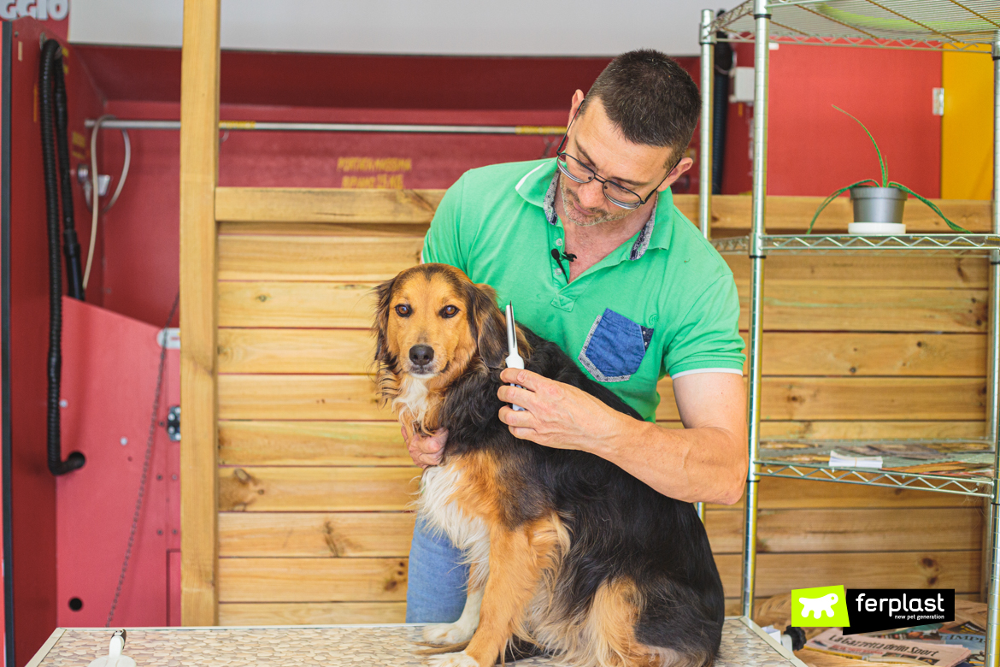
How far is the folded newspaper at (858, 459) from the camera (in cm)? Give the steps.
Edge pixels: (829, 458), (882, 464)
True span ≈ 14.7 cm
Span in pixels = √((882 - 829)² + (464 - 458)²) = 53 px
Focal length ≈ 730 px
Distance from the camera = focal length · true span / span in pixels = 730 · 14.7 / 53 = 202.5 cm
